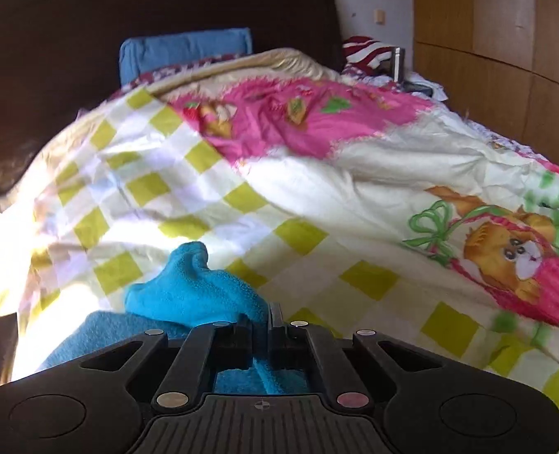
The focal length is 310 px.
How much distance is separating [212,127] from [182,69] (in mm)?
236

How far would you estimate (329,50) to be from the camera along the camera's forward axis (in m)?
1.063

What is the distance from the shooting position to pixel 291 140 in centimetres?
60.2

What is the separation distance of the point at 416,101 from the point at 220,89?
628 millimetres

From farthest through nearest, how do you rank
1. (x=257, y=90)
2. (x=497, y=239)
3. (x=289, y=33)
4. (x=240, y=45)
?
(x=289, y=33) → (x=240, y=45) → (x=257, y=90) → (x=497, y=239)

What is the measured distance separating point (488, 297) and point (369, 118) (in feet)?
1.799

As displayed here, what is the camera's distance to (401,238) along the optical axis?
382 millimetres

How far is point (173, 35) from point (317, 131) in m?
0.446

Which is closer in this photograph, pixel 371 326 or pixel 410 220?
pixel 371 326

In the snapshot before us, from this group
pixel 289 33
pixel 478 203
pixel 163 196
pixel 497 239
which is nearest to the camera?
pixel 497 239

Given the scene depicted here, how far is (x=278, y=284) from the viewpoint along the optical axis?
1.118 ft

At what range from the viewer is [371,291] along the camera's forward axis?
319 millimetres

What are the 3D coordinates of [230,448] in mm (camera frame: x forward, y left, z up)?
(43, 8, -38)

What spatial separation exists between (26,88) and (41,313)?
57.0 cm

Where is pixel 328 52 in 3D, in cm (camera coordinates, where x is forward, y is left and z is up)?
(106.0, -19.7, 68.1)

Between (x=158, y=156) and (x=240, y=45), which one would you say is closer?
(x=158, y=156)

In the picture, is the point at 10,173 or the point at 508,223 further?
the point at 10,173

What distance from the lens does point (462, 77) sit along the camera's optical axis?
1509mm

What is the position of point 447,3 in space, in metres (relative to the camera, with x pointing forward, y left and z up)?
(1.309, -1.053, 1.377)

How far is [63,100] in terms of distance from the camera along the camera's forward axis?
558mm

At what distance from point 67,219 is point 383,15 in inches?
70.43

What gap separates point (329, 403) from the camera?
56 millimetres

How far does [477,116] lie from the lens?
5.066 feet
